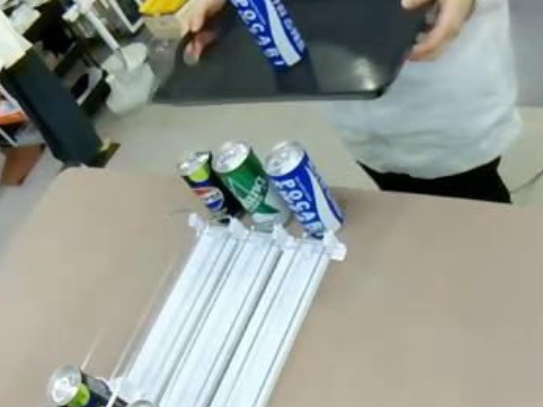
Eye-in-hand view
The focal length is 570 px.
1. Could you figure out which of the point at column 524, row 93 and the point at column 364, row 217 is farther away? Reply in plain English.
The point at column 524, row 93.
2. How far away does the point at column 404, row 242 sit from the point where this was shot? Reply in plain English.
0.70 m, roughly.
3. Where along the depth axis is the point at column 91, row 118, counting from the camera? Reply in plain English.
Close to 3.16 m.
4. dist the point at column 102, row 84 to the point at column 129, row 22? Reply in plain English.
Close to 0.65 m.
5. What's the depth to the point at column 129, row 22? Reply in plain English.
About 3.50 m.
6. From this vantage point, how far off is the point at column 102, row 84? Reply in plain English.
Maybe 3.08 m.
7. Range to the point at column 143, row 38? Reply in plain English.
Its depth is about 3.48 m.
